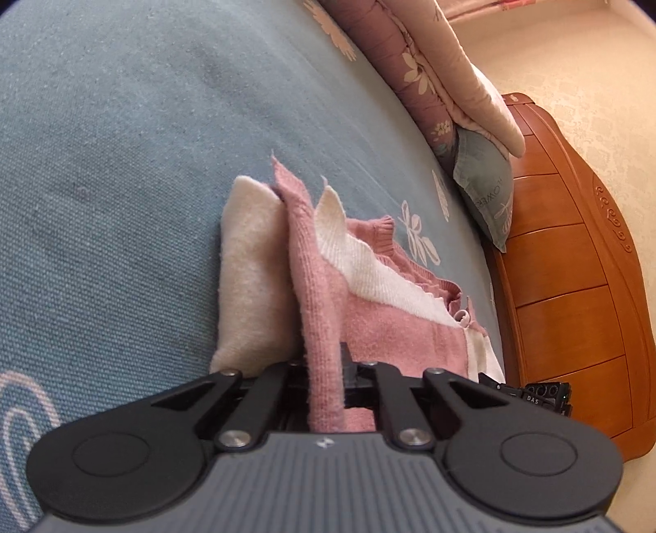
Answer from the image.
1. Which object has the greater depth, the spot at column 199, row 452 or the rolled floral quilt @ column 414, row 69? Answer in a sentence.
In this photo, of the spot at column 199, row 452 and the rolled floral quilt @ column 414, row 69, the more distant one is the rolled floral quilt @ column 414, row 69.
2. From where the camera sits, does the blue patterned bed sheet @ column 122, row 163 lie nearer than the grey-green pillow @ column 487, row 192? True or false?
true
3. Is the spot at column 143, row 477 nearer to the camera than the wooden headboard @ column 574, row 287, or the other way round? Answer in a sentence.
Weighing the wooden headboard @ column 574, row 287 against the spot at column 143, row 477 for camera distance, the nearer is the spot at column 143, row 477.
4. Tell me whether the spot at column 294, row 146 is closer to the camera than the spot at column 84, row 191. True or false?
false
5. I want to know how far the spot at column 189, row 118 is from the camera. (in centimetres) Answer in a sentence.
The depth of the spot at column 189, row 118 is 12.0 cm.
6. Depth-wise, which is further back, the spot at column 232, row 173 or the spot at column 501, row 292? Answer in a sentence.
Of the spot at column 232, row 173 and the spot at column 501, row 292, the one farther from the camera is the spot at column 501, row 292.
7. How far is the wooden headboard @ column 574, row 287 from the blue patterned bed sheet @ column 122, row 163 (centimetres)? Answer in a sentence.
The direct distance between the wooden headboard @ column 574, row 287 and the blue patterned bed sheet @ column 122, row 163 works out to 116.5 cm.
